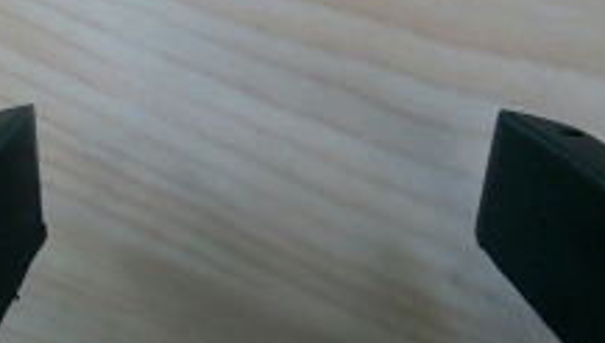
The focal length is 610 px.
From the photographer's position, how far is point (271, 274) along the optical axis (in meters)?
0.13

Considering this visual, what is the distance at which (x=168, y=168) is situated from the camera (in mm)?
132

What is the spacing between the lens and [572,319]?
88mm

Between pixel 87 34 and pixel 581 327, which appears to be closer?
pixel 581 327

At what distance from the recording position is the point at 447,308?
129 mm

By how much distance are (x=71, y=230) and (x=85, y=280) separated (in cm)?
1.1

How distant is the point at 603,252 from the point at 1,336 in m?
0.11

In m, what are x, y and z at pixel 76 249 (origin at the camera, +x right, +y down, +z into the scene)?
(-0.048, 0.017, 0.125)

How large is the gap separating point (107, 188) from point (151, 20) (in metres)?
0.04

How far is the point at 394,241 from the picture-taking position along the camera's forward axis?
0.13m

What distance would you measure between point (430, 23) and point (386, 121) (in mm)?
28

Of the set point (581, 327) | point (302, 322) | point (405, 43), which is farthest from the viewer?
point (405, 43)

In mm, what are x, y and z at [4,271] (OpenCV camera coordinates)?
(-41, 14, 79)

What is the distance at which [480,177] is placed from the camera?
0.14 meters

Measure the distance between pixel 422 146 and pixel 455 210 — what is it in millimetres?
15

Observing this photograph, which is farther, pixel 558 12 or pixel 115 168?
pixel 558 12

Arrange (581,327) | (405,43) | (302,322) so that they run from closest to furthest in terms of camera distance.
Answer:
(581,327) → (302,322) → (405,43)

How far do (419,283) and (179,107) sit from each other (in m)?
0.06

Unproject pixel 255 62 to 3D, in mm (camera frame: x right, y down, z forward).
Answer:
(-11, -26, 142)

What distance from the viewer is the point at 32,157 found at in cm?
8.8

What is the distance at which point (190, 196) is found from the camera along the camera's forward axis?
13.0cm

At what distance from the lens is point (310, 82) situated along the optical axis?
0.14 m
